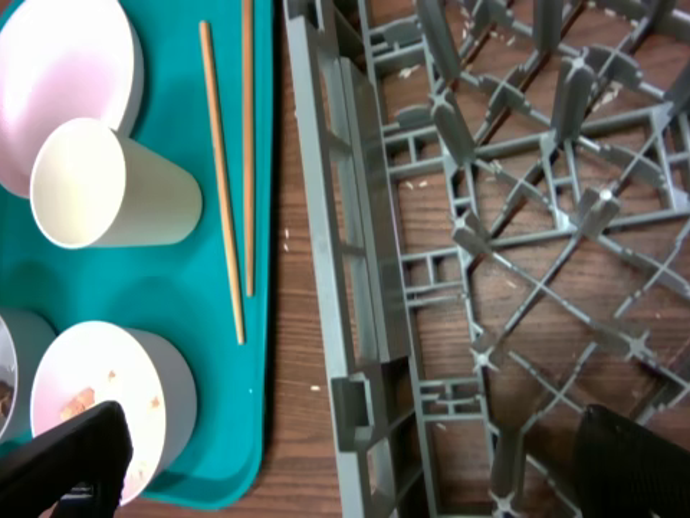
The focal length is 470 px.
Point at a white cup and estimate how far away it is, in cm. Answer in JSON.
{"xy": [115, 199], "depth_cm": 25.8}
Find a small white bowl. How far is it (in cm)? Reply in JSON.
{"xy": [105, 359], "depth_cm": 34.2}
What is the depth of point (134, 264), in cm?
36.2
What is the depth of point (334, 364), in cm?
18.8
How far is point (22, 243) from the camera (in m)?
0.41
